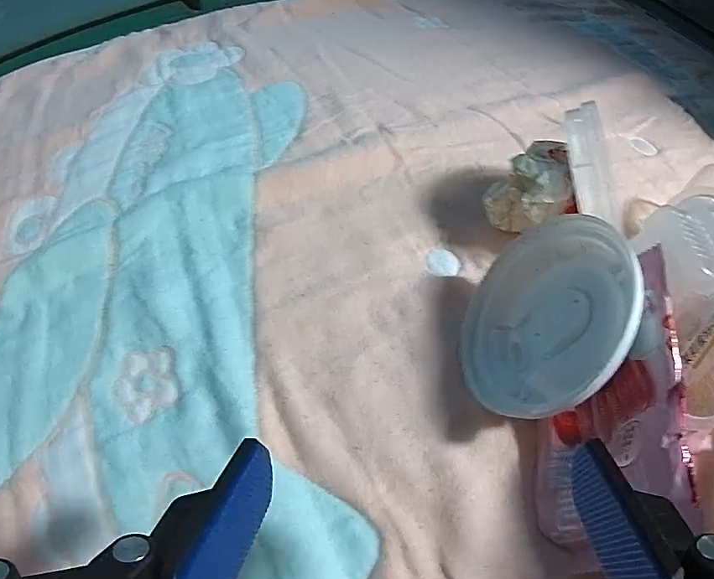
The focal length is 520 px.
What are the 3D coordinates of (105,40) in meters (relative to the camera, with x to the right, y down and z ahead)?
(-0.295, -0.285, 0.493)

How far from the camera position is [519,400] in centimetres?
20.0

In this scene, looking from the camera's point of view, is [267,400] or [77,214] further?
[77,214]

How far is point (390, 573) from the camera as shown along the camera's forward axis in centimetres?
17.6

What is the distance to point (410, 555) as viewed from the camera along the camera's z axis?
0.180 metres

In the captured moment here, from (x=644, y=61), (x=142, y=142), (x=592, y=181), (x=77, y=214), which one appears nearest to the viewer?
(x=592, y=181)

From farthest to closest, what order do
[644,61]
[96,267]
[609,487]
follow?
[644,61]
[96,267]
[609,487]

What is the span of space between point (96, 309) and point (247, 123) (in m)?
0.183

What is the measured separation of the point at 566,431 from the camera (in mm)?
195

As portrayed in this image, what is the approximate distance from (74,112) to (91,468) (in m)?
0.331

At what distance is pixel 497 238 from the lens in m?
0.291

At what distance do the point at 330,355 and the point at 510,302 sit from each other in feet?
0.287

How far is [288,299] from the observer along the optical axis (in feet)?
0.861

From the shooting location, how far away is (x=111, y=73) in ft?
1.425

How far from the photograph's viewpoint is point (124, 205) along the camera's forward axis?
31.2 centimetres

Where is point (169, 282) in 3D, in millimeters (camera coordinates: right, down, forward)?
(-102, -4, 269)

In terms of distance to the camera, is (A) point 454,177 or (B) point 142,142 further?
(B) point 142,142

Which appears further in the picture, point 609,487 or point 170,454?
point 170,454

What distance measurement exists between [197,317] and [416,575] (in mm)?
161

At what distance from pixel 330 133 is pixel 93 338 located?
8.31 inches

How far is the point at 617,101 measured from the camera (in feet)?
1.352

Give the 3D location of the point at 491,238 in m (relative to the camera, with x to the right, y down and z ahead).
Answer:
(0.077, -0.030, 0.291)

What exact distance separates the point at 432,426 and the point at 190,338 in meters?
0.125
